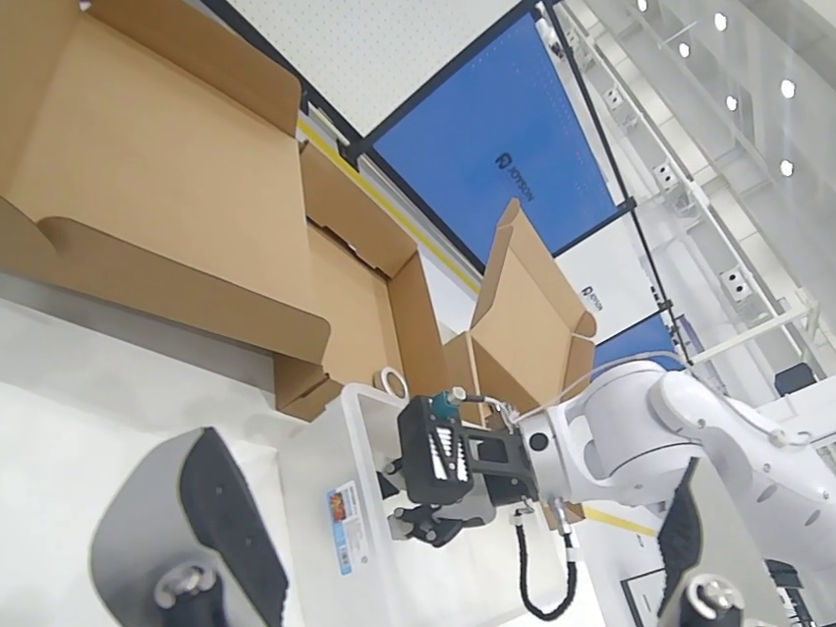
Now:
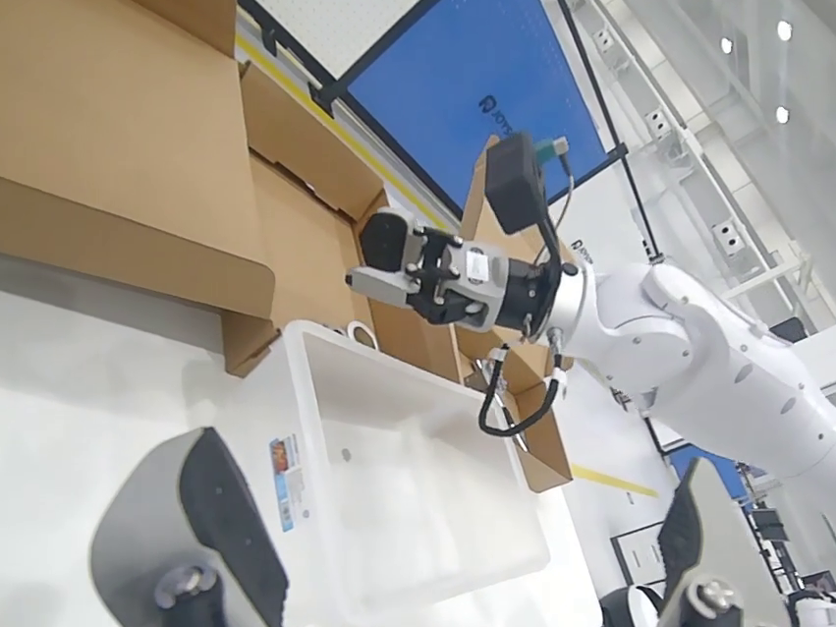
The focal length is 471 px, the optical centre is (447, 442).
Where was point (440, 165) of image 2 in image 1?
[457, 215]
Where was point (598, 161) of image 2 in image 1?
[608, 213]
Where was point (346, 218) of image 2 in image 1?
[382, 276]
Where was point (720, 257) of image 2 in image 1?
[728, 304]
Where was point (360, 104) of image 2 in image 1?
[384, 160]
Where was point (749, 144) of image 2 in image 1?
[754, 196]
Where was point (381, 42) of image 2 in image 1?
[406, 104]
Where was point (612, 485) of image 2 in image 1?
[623, 528]
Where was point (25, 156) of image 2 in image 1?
[125, 224]
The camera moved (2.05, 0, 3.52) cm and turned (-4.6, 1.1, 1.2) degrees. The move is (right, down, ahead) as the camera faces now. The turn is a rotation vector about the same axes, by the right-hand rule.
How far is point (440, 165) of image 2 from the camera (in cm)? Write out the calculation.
Same point in image 1: (457, 215)
Lens distortion: small
Corrected for the turn = (457, 215) rotated by (4.6, -1.1, -1.2) degrees = (443, 166)
Shift in x = 443 - 440 = 3 px, too small to triangulate
Estimated depth: about 263.6 cm
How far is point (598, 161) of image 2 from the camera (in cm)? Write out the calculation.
Same point in image 1: (608, 213)
Lens distortion: small
Corrected for the turn = (608, 213) rotated by (4.6, -1.1, -1.2) degrees = (599, 162)
Shift in x = 599 - 598 = 1 px, too small to triangulate
Estimated depth: about 283.2 cm
